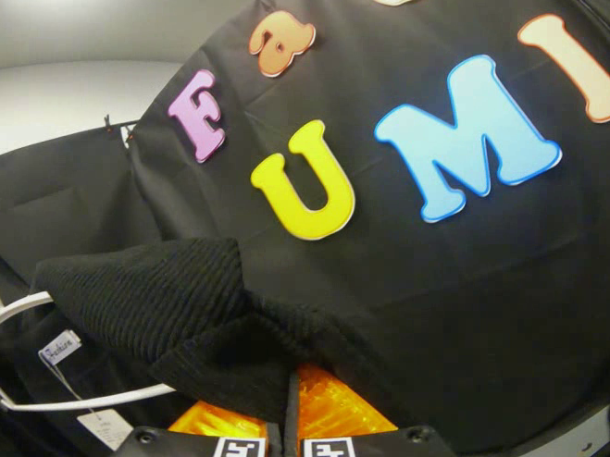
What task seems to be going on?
The gripper seems to be handling a dark ribbed piece of fabric, perhaps picking it up or putting it down.
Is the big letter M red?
No, the big letter M is light blue.
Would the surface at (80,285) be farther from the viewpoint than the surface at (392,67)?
no
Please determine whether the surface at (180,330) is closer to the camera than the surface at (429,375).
yes
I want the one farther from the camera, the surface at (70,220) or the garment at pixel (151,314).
the surface at (70,220)
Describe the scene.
A gripper with orange fingers is at a dark ribbed cloth, in front of a large black fabric surface decorated with colourful letters. A curved white bar and small paper tags are at the left, and a pale surface shows at the top left.
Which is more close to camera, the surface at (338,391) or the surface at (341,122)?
the surface at (338,391)
